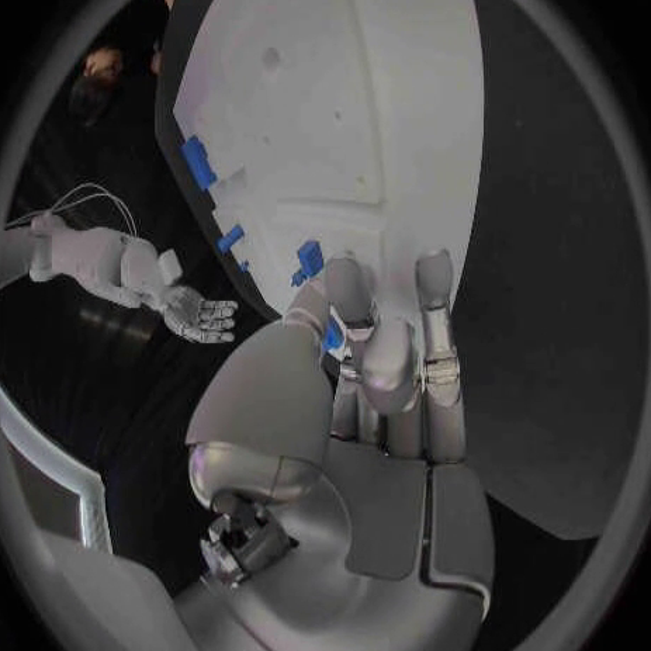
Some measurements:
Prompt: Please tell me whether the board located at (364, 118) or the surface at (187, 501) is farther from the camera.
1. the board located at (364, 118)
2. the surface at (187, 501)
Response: 2

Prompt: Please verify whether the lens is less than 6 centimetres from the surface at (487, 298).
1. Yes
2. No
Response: 2

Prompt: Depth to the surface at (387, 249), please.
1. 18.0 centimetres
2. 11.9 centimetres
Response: 2

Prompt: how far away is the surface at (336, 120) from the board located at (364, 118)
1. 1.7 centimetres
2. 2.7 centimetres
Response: 1

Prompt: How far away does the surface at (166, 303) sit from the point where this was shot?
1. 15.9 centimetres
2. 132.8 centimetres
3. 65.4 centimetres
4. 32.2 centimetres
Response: 4

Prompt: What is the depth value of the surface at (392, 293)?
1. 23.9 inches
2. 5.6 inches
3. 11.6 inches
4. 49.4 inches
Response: 2

